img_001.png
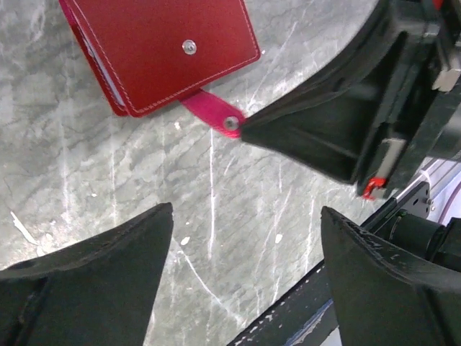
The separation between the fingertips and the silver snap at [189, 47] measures 11.6cm.
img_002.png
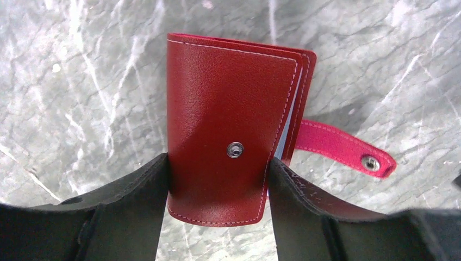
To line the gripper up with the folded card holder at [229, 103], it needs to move 0.6cm to the right.
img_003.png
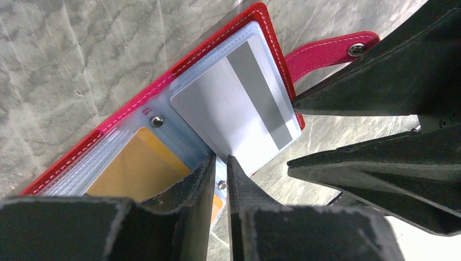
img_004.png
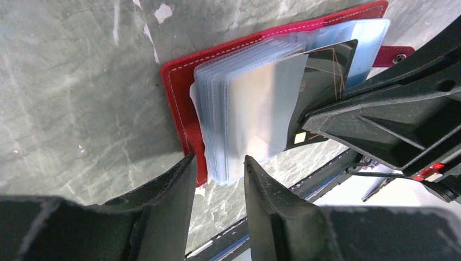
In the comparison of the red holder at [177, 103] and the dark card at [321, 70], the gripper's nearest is the red holder.
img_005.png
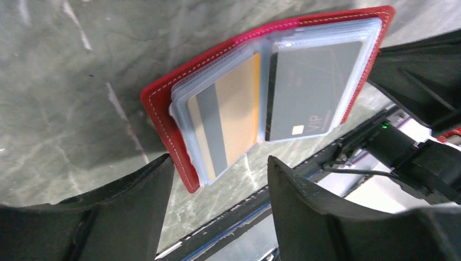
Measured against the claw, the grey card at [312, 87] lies right.
